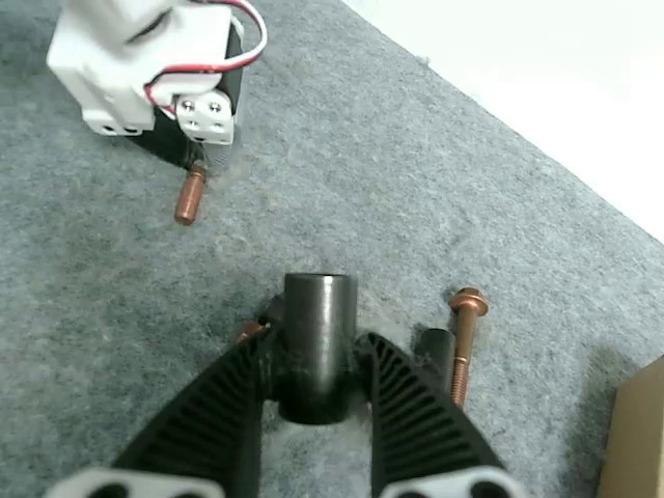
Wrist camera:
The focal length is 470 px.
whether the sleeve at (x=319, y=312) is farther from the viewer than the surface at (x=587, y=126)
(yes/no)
No
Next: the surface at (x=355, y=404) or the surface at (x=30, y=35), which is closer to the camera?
surface at (x=355, y=404)
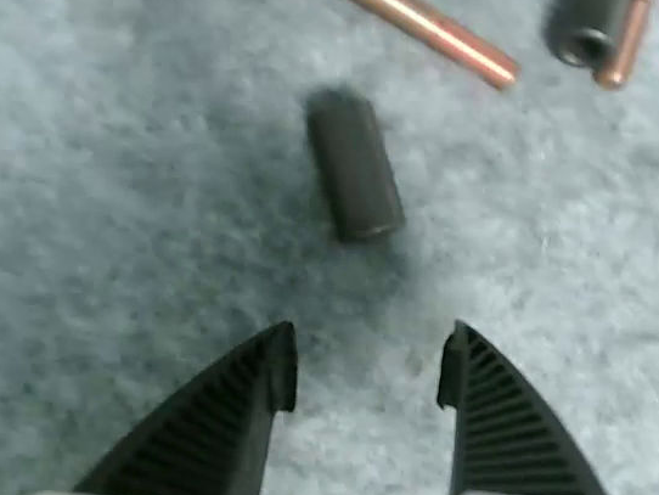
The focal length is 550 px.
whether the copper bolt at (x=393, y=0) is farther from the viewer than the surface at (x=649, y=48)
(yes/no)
No
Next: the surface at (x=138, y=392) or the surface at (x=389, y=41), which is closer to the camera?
surface at (x=138, y=392)
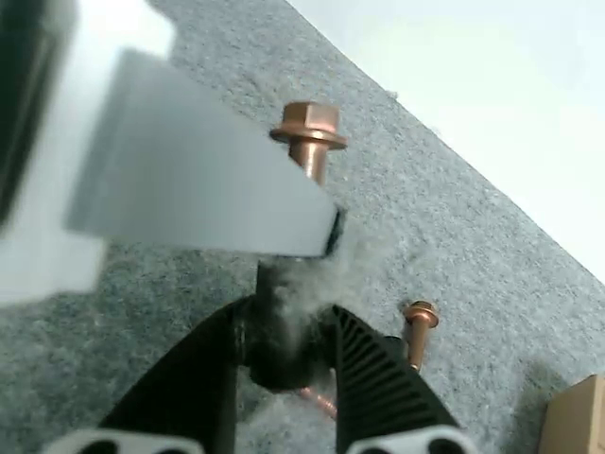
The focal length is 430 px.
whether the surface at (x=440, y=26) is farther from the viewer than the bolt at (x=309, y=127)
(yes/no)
Yes
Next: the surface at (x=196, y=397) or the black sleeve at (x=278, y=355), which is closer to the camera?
surface at (x=196, y=397)
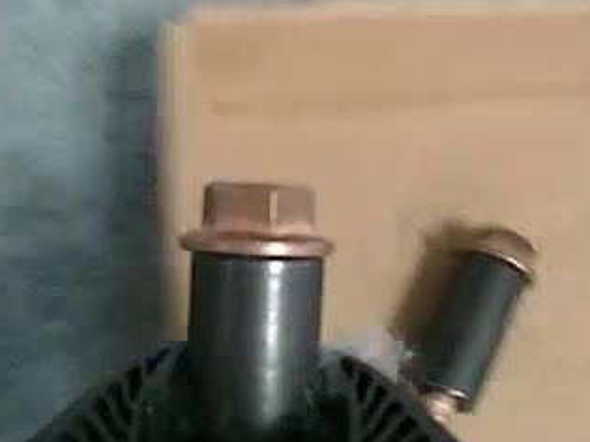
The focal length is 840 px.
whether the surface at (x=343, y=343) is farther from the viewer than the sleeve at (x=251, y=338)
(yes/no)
Yes
